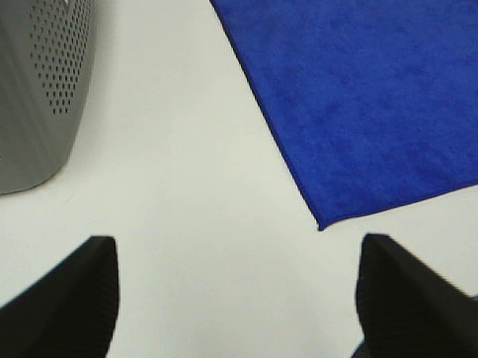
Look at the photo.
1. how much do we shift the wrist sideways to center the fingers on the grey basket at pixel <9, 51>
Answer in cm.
left by 15.6
